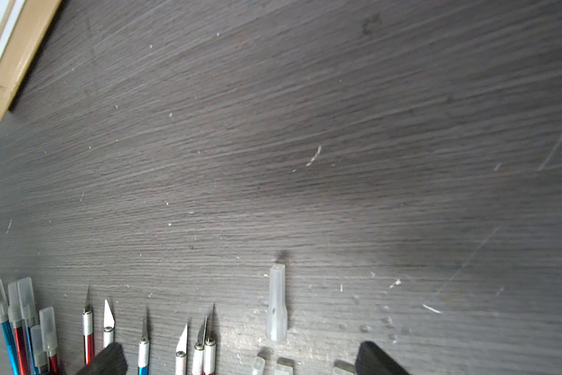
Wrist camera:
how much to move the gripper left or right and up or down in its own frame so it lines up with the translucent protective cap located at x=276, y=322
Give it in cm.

right 1.6 cm, then down 3.1 cm

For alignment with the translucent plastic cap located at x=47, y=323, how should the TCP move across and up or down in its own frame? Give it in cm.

left 21.4 cm, then down 13.2 cm

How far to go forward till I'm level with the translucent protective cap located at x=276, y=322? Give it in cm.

about 4.1 cm

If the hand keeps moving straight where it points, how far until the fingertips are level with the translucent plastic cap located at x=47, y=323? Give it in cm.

about 12.5 cm

